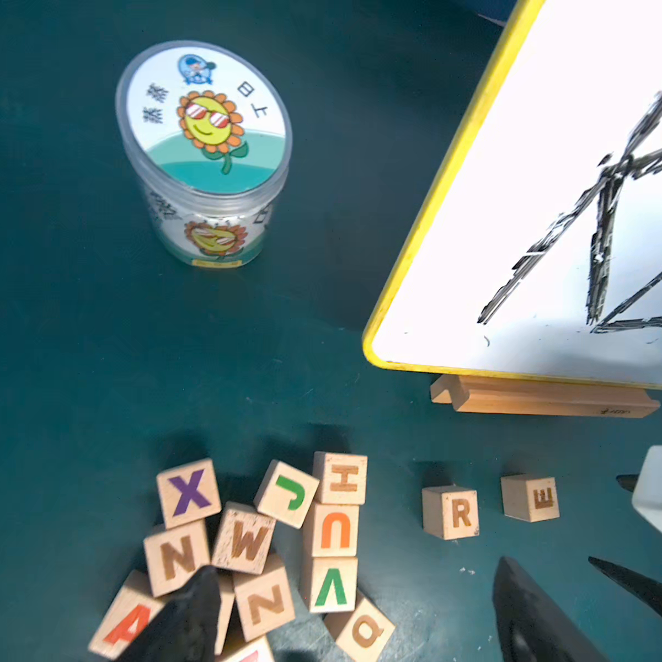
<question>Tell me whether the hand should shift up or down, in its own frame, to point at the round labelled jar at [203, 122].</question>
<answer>To aim directly at the round labelled jar at [203, 122], the end effector must shift, in its own frame, up.</answer>
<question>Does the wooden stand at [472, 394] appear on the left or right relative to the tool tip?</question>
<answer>To line up with the wooden stand at [472, 394], the gripper must shift right.</answer>
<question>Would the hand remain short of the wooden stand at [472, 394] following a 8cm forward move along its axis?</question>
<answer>yes</answer>
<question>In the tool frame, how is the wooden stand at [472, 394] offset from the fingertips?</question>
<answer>The TCP reaches the wooden stand at [472, 394] after a tool-frame translation of 7.9cm right, 4.2cm down and 14.7cm forward.</answer>
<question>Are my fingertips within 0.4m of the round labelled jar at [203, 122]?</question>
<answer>yes</answer>
